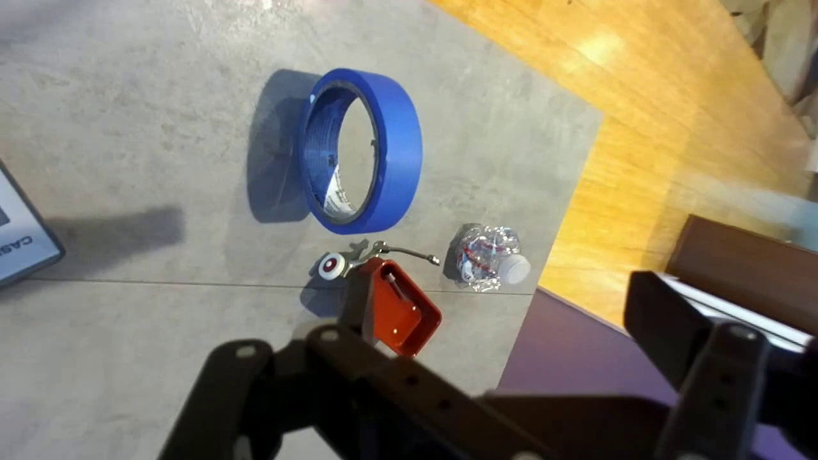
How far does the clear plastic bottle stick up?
Its top is 54 mm up.
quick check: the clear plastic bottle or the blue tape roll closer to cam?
The blue tape roll sits closer.
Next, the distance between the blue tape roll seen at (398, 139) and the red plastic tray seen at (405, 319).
roughly 197 mm
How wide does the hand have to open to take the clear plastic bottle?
Maybe 61 mm.
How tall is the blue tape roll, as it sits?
It stands 93 mm high.
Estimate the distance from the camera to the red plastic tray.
About 396 mm.
